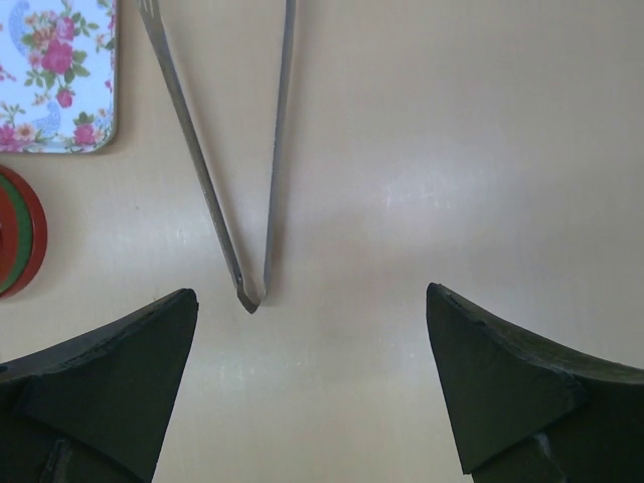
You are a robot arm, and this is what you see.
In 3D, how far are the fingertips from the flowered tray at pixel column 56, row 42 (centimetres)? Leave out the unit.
29.4
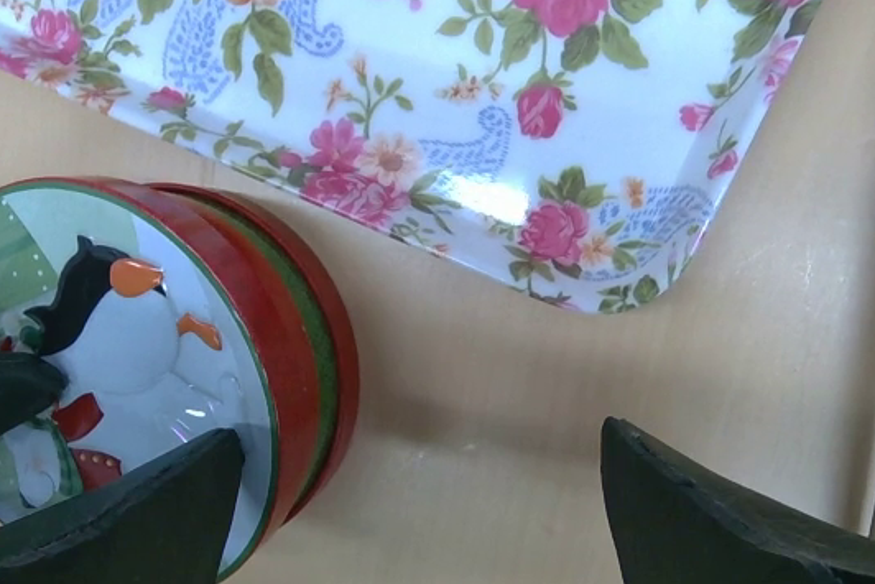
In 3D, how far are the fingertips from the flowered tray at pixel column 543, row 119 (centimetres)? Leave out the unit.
8.5
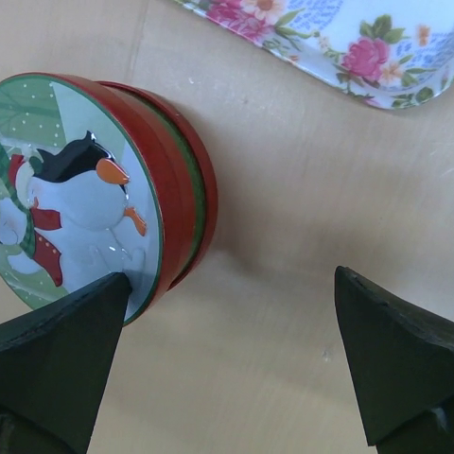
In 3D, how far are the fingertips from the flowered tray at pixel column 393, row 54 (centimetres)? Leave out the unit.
10.9
